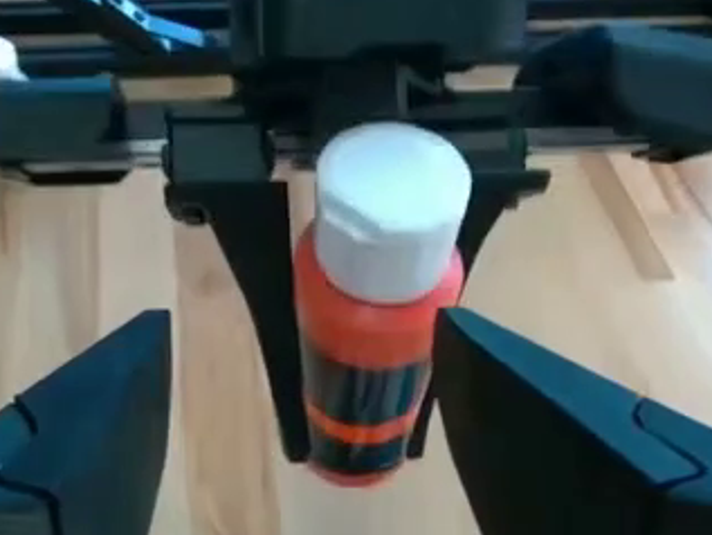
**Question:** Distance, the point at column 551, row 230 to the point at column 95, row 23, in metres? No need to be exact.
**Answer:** approx 0.33 m

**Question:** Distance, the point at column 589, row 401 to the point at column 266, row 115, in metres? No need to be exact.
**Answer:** approx 0.12 m

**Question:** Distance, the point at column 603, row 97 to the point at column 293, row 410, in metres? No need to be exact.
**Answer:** approx 0.11 m

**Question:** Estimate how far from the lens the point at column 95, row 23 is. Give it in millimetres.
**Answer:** About 465 mm.

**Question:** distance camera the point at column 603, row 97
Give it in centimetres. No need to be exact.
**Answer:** I'd estimate 18 cm.

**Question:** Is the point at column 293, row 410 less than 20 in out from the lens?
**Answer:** yes

